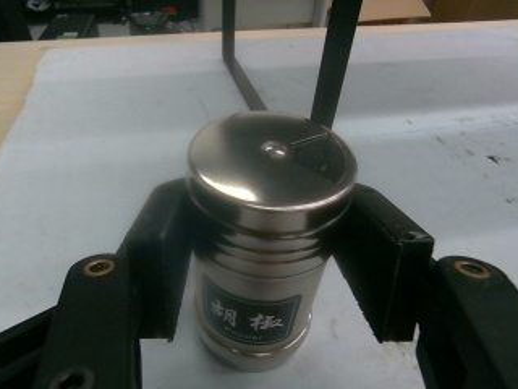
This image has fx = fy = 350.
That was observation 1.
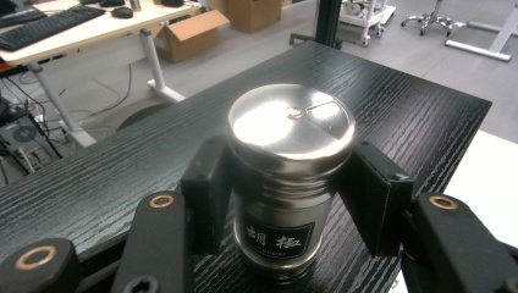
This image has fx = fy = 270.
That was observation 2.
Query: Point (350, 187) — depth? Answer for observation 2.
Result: From the lens, point (350, 187) is about 90 millimeters away.
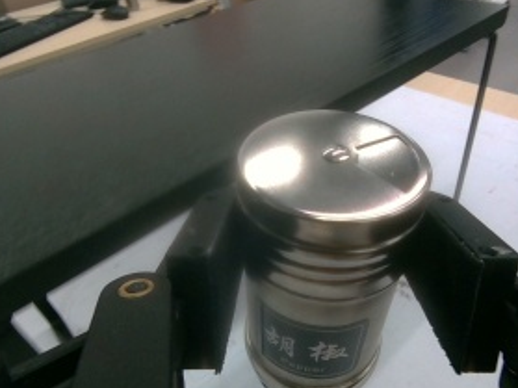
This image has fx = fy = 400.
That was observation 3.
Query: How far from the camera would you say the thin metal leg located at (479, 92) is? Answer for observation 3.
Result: The thin metal leg located at (479, 92) has a depth from the camera of 334 millimeters.
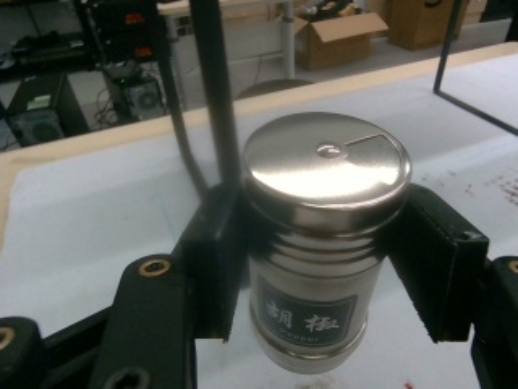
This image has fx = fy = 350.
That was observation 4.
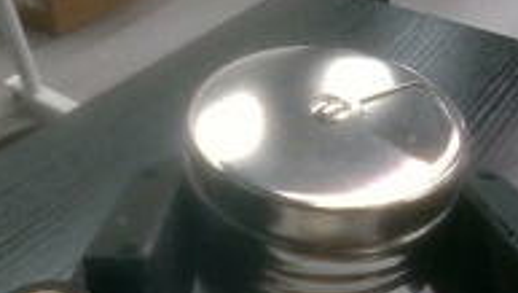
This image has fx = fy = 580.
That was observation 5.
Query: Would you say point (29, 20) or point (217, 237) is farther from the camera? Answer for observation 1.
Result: Depth comparison of point (29, 20) and point (217, 237): the farther is point (29, 20).
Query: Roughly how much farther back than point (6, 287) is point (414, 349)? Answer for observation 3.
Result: The extra depth of point (414, 349) over point (6, 287) is 185 millimeters.
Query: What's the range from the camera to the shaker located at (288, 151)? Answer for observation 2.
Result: The shaker located at (288, 151) appears at a camera distance of 66 millimeters.
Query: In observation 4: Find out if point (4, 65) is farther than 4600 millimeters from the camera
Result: No.
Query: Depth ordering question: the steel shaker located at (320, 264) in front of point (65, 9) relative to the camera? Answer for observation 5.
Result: Yes.
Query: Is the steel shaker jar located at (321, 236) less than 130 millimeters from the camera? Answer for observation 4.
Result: Yes.
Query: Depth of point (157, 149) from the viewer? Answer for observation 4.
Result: Point (157, 149) is at a depth of 406 millimeters.
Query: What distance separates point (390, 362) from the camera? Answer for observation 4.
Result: By my estimate, point (390, 362) is 203 millimeters from the camera.
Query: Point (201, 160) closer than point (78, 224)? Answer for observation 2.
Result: Yes.
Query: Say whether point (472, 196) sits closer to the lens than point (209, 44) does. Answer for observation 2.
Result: Yes.
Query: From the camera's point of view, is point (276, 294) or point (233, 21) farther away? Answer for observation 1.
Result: Seen from the camera, of point (233, 21) and point (276, 294) the further one is point (233, 21).
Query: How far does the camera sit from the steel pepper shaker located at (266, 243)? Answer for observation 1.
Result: The steel pepper shaker located at (266, 243) appears at a camera distance of 70 millimeters.
